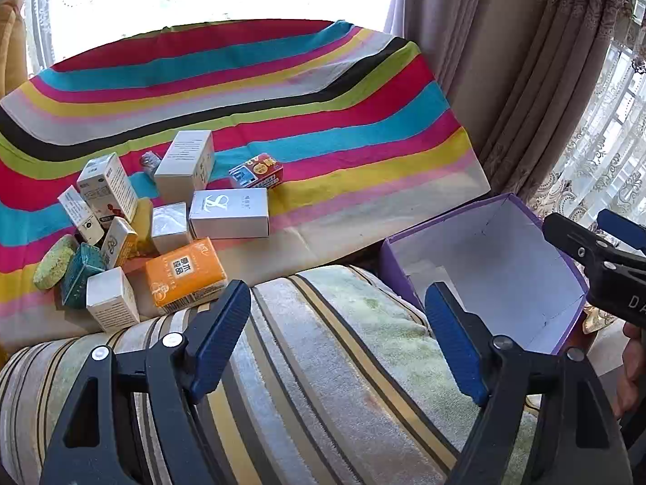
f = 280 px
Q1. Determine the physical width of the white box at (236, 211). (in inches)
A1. 2.0 in.

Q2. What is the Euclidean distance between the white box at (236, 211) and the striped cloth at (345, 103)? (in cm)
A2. 37.7 cm.

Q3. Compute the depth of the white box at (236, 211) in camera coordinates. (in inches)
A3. 10.6 in.

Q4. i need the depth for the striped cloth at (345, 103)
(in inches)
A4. 21.7 in.

